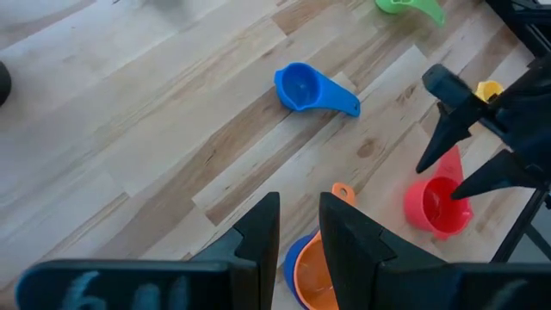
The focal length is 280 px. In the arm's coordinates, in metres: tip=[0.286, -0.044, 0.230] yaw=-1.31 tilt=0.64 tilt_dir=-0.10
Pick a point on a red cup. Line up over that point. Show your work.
Red cup: at (439, 214)
Going straight down, the gripper lands at: (235, 219)
Error right in the picture ≈ 0.282 m
Error up in the picture ≈ 0.006 m
Picture right, in the arm's axes = (cos(yaw), sin(yaw)) = (cos(-1.31), sin(-1.31)) = (0.258, -0.966)
Picture up, in the arm's axes = (-sin(yaw), cos(yaw)) = (0.966, 0.258)
Move = error right · picture right + error up · picture up = 0.282 · (0.258, -0.966) + 0.006 · (0.966, 0.258) = (0.079, -0.271) m
New position = tip + move = (0.286, -0.044) + (0.079, -0.271) = (0.365, -0.315) m
Length of the move = √(0.079² + (-0.271)²) = 0.282 m
Lined up before the move (within 0.02 m)? 0.282 ≥ 0.02, so no
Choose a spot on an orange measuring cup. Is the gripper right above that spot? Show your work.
Orange measuring cup: at (311, 275)
Going straight down, the gripper lands at: (235, 219)
Error right in the picture ≈ 0.091 m
Error up in the picture ≈ -0.066 m
Picture right, in the arm's axes = (cos(yaw), sin(yaw)) = (cos(-1.31), sin(-1.31)) = (0.258, -0.966)
Picture up, in the arm's axes = (-sin(yaw), cos(yaw)) = (0.966, 0.258)
Move = error right · picture right + error up · picture up = 0.091 · (0.258, -0.966) + (-0.066) · (0.966, 0.258) = (-0.040, -0.105) m
New position = tip + move = (0.286, -0.044) + (-0.040, -0.105) = (0.246, -0.149) m
Length of the move = √((-0.040)² + (-0.105)²) = 0.112 m
Lined up (within 0.02 m)? 0.112 ≥ 0.02, so no
